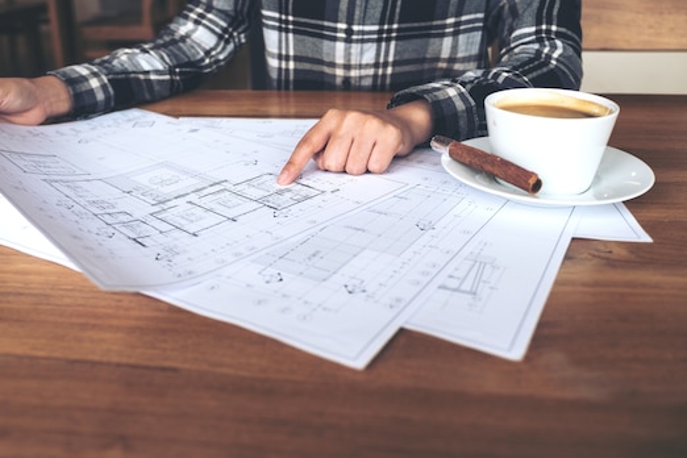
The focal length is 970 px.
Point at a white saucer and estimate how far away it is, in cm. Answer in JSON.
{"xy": [602, 191], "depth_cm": 67.6}
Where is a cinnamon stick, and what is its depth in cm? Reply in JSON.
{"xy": [488, 163], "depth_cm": 68.4}
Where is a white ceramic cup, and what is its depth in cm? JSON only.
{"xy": [552, 136], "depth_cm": 65.2}
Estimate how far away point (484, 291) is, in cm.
56.4
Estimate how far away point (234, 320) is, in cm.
54.5
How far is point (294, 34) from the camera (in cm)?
116.2
